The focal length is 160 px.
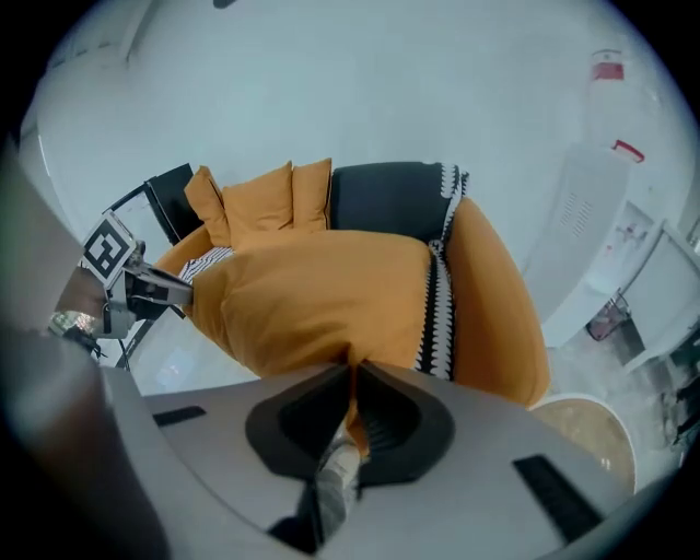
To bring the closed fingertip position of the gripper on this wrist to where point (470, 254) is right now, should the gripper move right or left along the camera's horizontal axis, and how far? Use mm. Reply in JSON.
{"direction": "right", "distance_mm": 269}

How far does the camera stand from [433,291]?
0.421 m

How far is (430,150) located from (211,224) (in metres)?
1.168

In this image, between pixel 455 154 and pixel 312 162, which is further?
pixel 312 162

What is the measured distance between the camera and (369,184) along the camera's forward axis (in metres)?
0.566

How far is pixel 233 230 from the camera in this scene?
0.762 m

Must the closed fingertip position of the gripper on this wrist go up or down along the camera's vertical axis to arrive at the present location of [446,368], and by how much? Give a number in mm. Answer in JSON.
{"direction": "down", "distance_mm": 123}

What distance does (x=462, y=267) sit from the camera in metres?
0.352

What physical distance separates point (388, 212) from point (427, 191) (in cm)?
15.5

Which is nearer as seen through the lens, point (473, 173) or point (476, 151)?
point (476, 151)

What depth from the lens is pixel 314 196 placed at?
22.08 inches

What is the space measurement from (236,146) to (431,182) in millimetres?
999

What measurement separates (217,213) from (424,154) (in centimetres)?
104.7

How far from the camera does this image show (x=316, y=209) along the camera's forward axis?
58.0cm

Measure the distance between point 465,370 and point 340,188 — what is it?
26.96 inches

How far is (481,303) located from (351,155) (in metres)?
0.665

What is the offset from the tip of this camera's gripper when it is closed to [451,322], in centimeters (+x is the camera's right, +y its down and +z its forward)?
(23.5, 4.3, 23.3)

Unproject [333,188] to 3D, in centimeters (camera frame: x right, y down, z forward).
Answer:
(-7.4, -36.9, 61.5)

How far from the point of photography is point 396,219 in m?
0.579

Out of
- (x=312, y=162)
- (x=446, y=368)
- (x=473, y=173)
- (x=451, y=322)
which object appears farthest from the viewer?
(x=312, y=162)

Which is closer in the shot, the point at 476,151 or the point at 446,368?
the point at 446,368

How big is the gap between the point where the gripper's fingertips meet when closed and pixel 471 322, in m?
0.269

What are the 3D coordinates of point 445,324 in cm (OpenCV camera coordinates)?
(21.5, 10.1, 34.1)

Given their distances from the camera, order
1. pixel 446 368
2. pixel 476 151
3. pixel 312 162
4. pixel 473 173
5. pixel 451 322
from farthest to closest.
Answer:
pixel 312 162 → pixel 473 173 → pixel 476 151 → pixel 451 322 → pixel 446 368

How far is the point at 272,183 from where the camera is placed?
0.575m

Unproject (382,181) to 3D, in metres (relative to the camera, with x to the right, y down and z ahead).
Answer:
(0.113, -0.362, 0.546)

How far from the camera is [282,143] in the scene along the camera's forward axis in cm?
59.8
